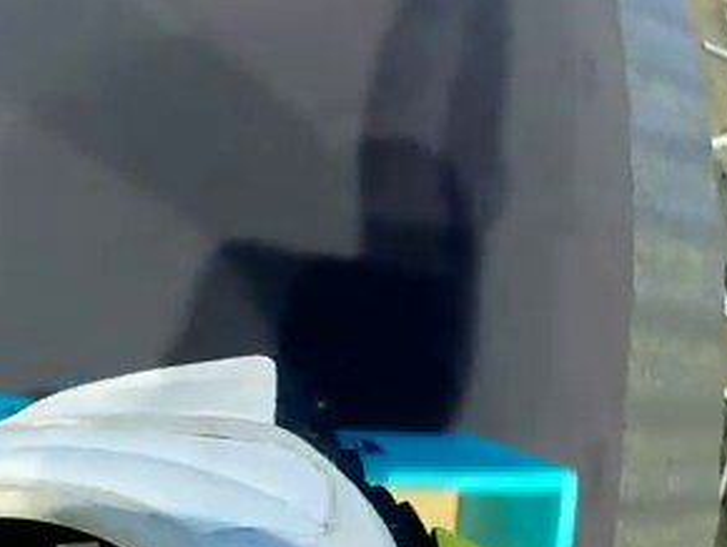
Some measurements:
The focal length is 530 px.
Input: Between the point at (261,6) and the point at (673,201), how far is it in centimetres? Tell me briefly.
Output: Just about 38.5 centimeters.
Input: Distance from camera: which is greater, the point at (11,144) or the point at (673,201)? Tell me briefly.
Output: the point at (673,201)
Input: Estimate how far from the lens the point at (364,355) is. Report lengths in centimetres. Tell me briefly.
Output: It's about 34.5 centimeters away.
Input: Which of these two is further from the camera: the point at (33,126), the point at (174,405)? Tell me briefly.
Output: Looks like the point at (33,126).
